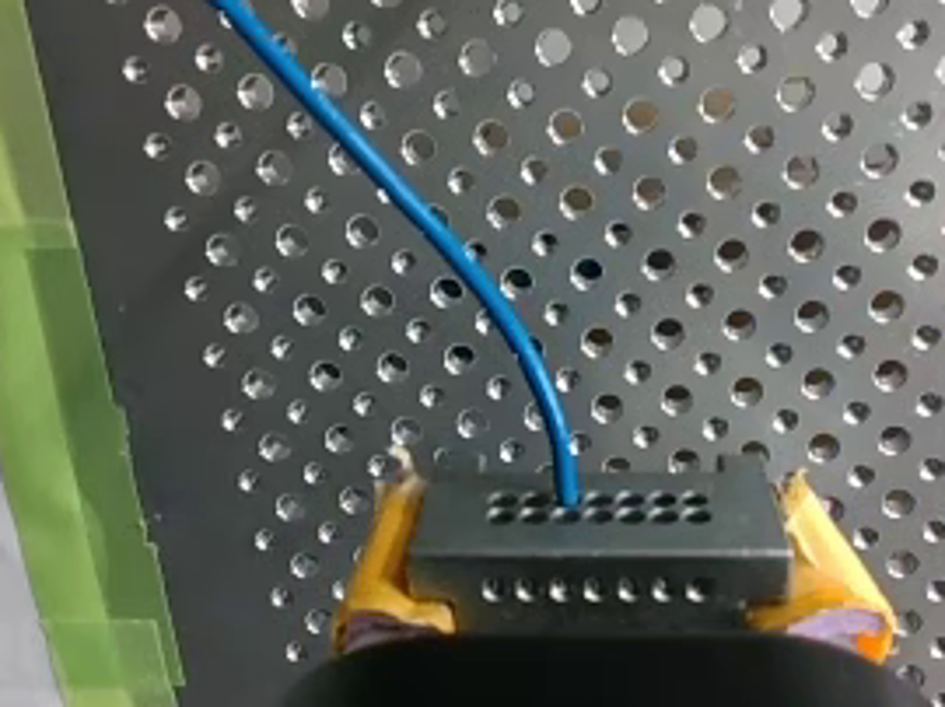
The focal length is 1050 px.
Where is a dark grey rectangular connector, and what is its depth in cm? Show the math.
Location: (652, 561)
Opposite edges: (410, 554), (784, 542)
Apparent size = √((784 − 410)² + (554 − 542)²) = 374 px
True size ≈ 4.3 cm
Depth = focal length × true size / apparent size = 1050 × 4.3 / 374 = 12.1 cm
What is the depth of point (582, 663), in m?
0.083
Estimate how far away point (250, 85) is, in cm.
28.2
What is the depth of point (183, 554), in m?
0.330
